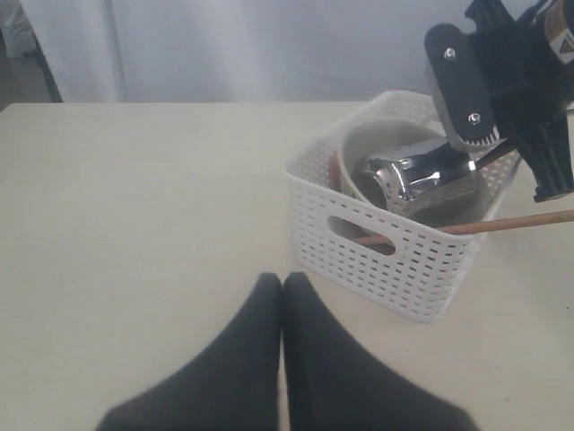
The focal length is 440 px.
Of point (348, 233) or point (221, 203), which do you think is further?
point (221, 203)

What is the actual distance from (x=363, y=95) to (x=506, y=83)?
29.55 inches

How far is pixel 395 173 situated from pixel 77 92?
77.9 centimetres

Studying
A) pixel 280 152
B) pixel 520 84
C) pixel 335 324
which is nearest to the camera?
pixel 335 324

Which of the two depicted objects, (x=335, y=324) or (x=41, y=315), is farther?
(x=41, y=315)

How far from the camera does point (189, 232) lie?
447 mm

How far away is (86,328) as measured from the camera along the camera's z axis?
344mm

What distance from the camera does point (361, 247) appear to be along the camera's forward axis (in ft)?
1.053

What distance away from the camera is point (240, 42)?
2.873ft

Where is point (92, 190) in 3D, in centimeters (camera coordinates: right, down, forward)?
(-22.2, -0.6, 51.0)

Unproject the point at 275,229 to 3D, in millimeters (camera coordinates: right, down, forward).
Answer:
(-10, 34, 449)

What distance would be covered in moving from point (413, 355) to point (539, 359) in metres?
0.088

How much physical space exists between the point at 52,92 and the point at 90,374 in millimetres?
777

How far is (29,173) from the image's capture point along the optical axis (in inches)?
21.33

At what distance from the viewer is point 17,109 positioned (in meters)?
0.711

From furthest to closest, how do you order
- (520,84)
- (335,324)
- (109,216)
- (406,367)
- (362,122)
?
(109,216) > (362,122) > (406,367) > (520,84) > (335,324)

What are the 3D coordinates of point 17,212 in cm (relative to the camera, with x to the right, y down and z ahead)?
(-28.5, 1.8, 47.3)

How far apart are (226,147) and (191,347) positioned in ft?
1.083

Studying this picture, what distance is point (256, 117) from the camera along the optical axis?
69.8 cm

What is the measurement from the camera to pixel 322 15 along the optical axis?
86.6cm

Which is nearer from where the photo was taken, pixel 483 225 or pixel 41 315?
pixel 483 225

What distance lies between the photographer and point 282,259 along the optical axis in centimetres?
41.0

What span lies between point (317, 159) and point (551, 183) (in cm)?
17.6
